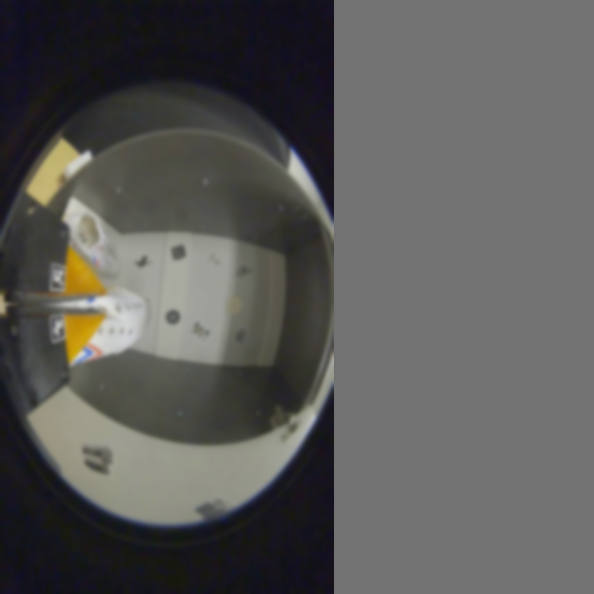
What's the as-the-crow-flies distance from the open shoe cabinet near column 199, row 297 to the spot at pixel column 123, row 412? 31.7 centimeters
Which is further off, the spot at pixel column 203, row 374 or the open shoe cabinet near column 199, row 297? The open shoe cabinet near column 199, row 297
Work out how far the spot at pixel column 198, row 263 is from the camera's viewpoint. 36.7 centimeters
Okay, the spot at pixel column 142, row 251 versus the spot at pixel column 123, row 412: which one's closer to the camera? The spot at pixel column 123, row 412
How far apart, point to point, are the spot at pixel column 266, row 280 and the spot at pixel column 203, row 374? 32.9 centimeters
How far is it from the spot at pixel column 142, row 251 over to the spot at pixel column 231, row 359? 41.8 centimeters
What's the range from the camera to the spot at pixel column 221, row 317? 36.0 centimeters
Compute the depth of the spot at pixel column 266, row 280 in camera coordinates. 32.6 centimeters
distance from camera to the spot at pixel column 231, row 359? 35.5 centimeters
